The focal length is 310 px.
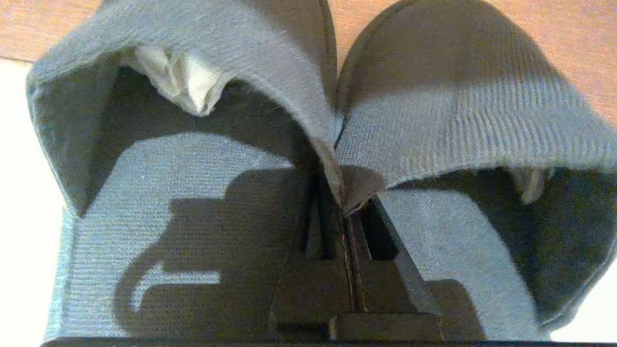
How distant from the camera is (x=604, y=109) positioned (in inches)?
7.95
